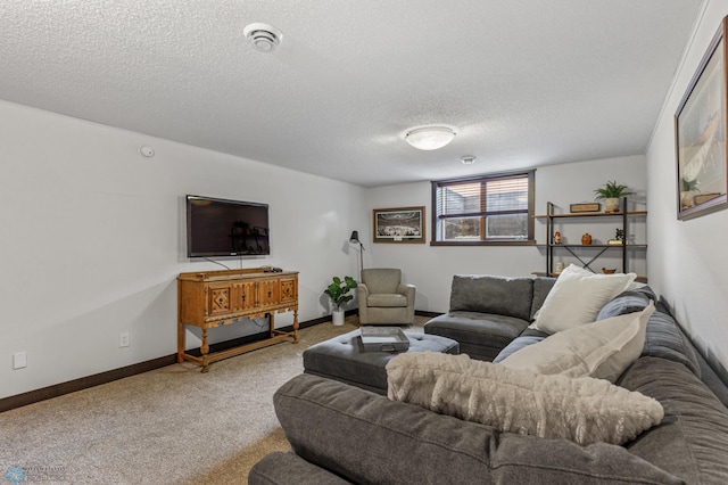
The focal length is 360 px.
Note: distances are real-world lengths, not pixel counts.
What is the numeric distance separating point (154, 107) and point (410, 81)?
1.95 metres

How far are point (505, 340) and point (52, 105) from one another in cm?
394

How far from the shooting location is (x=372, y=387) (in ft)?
7.45

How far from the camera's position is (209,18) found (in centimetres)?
171

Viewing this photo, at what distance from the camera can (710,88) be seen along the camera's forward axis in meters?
1.47

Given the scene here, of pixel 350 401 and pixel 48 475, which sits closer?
pixel 350 401

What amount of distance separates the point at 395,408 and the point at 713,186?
1.57m

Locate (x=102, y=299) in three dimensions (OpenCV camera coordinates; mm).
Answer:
(-2266, 499, 3152)

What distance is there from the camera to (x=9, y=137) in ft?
8.75

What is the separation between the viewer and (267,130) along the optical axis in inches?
130

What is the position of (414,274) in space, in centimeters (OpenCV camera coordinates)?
(84, 54, 600)

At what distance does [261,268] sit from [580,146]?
3.85 meters

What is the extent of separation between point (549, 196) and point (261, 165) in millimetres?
3776

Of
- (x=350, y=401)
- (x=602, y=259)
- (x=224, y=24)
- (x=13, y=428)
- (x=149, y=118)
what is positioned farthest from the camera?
(x=602, y=259)

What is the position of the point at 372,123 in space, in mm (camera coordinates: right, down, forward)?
(73, -1021, 3119)

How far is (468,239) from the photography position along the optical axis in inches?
219

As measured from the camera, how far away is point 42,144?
2826 mm

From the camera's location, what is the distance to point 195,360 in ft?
11.5

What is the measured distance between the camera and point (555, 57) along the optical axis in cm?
206

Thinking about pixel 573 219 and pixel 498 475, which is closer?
pixel 498 475

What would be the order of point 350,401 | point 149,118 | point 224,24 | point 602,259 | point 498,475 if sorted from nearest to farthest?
point 498,475 < point 350,401 < point 224,24 < point 149,118 < point 602,259

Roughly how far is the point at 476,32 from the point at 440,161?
2.71 metres

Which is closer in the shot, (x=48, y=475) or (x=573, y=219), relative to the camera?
(x=48, y=475)
